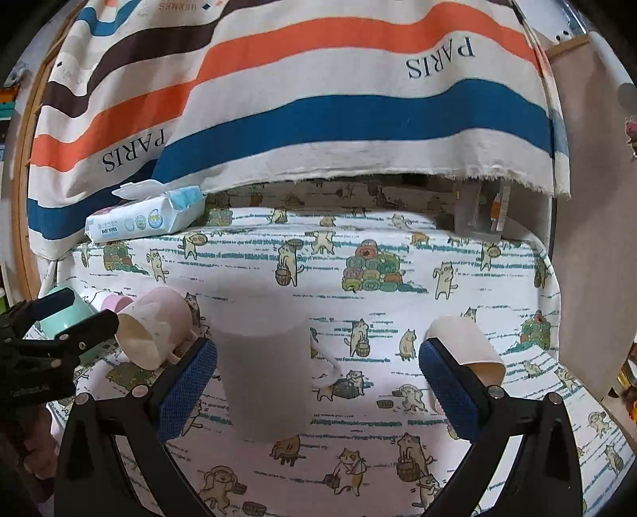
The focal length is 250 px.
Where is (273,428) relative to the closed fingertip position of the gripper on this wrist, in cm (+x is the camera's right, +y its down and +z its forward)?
(-3.9, 9.8, 4.2)

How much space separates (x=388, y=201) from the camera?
0.410 m

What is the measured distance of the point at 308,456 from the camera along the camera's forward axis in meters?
0.154

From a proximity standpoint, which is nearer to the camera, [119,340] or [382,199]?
[119,340]

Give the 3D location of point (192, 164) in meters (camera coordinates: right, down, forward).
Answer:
(-0.200, -0.166, 0.324)

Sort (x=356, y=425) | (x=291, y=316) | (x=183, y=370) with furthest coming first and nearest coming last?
(x=356, y=425) → (x=291, y=316) → (x=183, y=370)

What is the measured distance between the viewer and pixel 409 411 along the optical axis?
0.198 metres

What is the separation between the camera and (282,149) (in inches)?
11.42

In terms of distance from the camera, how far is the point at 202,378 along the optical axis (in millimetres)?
89

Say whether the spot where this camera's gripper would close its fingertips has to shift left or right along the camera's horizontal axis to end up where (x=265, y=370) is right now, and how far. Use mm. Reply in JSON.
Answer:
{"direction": "left", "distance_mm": 37}

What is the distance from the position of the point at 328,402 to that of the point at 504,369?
17.5cm

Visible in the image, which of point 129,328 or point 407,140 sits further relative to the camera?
point 407,140

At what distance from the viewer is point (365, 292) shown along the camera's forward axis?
0.289 m

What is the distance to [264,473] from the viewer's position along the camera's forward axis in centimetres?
13.5

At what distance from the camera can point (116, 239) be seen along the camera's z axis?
0.930 feet

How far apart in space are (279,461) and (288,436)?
28 millimetres

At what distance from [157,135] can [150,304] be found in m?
0.288

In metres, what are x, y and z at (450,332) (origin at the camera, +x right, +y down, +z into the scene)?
(0.143, 0.069, 0.230)

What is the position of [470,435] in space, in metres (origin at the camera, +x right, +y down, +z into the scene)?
(0.050, 0.055, 0.055)

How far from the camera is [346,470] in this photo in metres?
0.139

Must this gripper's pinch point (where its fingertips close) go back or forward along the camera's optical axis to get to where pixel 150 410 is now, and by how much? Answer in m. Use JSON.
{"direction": "back", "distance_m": 0.074}

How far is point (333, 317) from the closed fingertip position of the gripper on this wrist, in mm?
173

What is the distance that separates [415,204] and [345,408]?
1.152 ft

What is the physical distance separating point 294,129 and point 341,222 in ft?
0.480

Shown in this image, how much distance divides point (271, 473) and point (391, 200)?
1.392ft

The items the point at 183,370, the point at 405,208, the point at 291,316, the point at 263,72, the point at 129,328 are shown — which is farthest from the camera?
the point at 405,208
